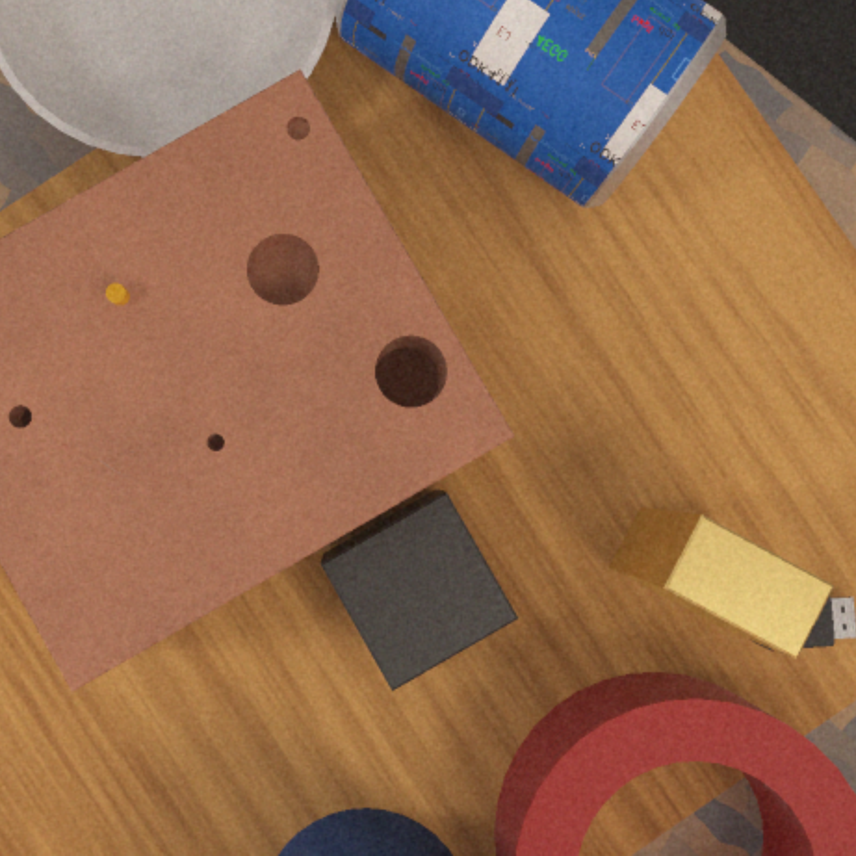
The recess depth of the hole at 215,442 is 0.8 centimeters.
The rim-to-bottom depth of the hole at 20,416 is 1.3 centimeters.
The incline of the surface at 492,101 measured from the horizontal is 63 degrees.
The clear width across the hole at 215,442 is 0.5 centimeters.
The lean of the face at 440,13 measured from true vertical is 50 degrees.
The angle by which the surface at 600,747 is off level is 0 degrees.
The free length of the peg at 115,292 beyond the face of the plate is 0.7 centimeters.
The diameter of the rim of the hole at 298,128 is 0.7 centimeters.
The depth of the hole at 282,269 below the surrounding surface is 1.4 centimeters.
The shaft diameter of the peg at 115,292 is 0.6 centimeters.
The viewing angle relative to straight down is 4 degrees.
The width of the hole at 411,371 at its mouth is 2.1 centimeters.
